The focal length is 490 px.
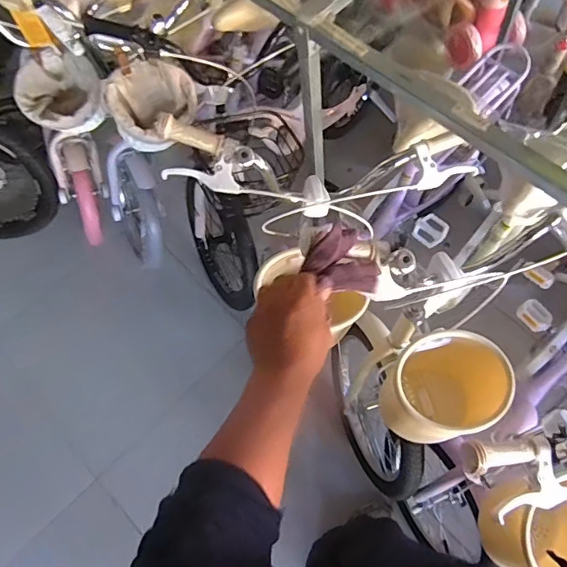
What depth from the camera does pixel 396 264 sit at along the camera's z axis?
616 millimetres

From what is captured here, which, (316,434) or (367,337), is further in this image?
(316,434)

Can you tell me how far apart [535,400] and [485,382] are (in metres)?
0.261

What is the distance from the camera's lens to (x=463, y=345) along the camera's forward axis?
991 mm

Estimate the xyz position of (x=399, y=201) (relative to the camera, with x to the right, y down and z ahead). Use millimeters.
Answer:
(332, -231, 1353)

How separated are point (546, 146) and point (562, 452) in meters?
0.681

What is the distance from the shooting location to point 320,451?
141.3 centimetres

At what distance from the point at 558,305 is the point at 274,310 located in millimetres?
1119

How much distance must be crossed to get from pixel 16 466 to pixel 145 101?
1401mm

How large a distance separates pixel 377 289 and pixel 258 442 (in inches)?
9.99

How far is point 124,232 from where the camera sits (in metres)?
1.675

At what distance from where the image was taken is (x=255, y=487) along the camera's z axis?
0.432 metres

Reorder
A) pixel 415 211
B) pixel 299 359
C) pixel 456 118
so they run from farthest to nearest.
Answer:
pixel 415 211
pixel 456 118
pixel 299 359

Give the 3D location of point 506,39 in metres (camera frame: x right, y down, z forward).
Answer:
(0.664, -0.723, 1.396)

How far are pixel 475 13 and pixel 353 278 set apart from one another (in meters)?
1.258

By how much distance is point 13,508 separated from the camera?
5.838ft

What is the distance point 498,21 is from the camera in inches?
54.76

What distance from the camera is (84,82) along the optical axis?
1.279 m

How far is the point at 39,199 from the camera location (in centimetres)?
170.8

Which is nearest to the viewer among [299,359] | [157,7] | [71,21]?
[299,359]

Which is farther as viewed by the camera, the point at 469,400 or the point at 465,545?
the point at 465,545

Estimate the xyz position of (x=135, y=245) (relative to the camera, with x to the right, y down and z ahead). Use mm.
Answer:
(-485, -129, 1664)
